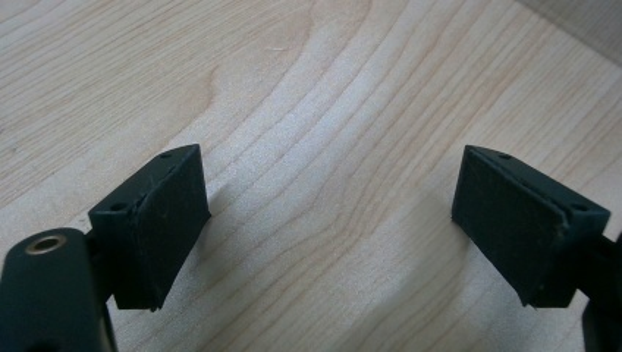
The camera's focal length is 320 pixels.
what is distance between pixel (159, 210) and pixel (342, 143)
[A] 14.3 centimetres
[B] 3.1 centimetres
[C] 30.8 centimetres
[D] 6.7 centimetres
[D] 6.7 centimetres
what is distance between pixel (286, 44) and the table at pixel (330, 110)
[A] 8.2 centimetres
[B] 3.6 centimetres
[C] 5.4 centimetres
[B] 3.6 centimetres
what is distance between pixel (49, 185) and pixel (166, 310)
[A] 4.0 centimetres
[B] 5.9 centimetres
[B] 5.9 centimetres
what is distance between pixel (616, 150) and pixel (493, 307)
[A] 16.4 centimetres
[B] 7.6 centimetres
[B] 7.6 centimetres
